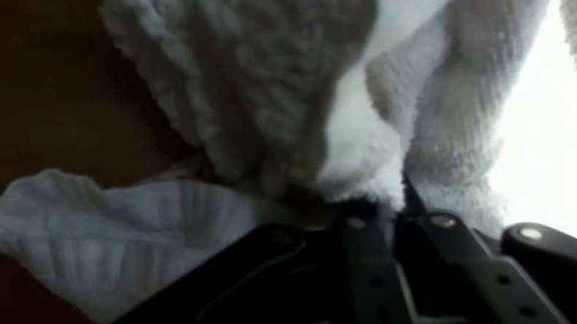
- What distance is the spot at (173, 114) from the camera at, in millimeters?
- Approximately 166 millimeters.
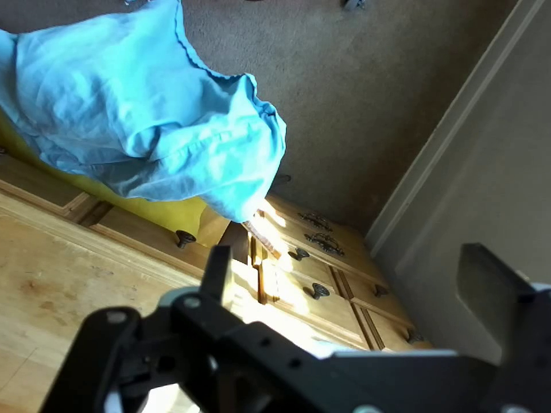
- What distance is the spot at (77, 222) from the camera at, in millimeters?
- Approximately 505 millimeters.
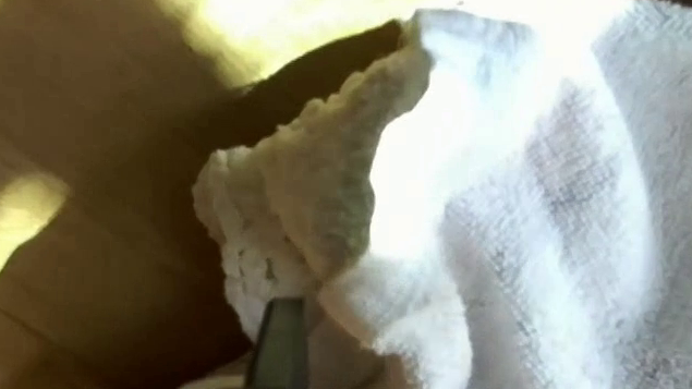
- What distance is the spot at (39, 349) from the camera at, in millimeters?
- Approximately 262 millimeters.
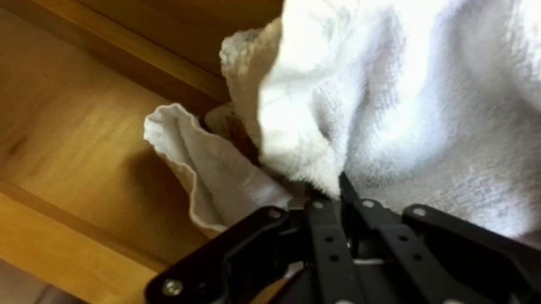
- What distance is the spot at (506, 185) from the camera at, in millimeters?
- Approximately 130 millimeters.
